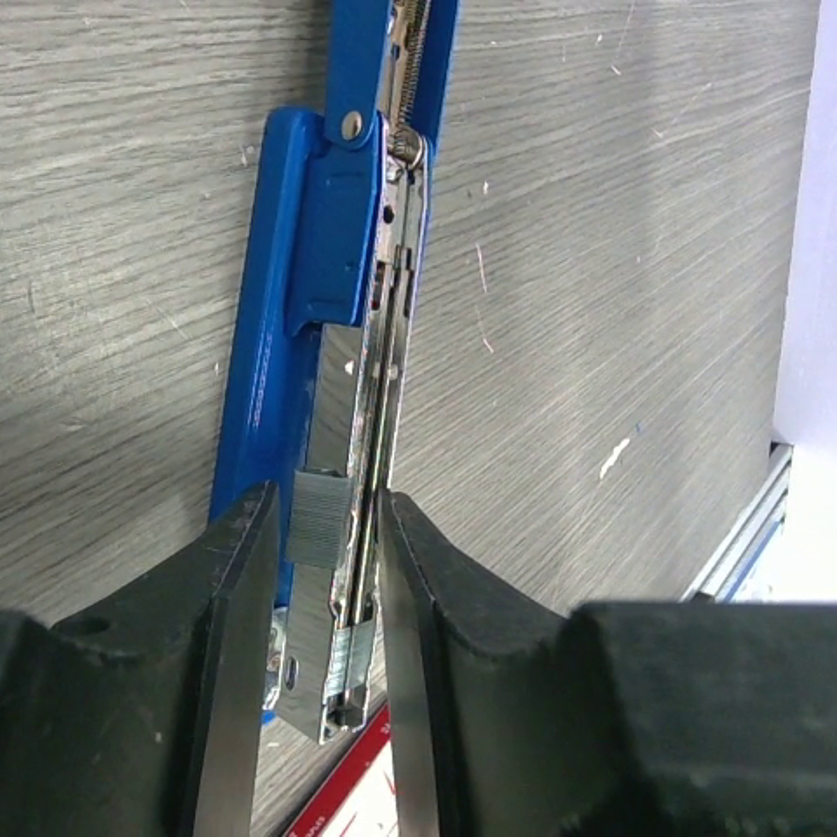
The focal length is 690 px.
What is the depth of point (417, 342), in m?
0.207
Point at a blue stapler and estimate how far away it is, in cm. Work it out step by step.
Location: (344, 178)
Edges: (232, 351), (403, 373)
Apparent size = sqrt((403 - 232)^2 + (373 - 351)^2) = 172 px
Actual size: about 3.9 cm
Distance from the camera = focal length * actual size / apparent size = 690 * 3.9 / 172 = 15.6 cm
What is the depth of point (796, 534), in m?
0.610
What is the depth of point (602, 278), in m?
0.283
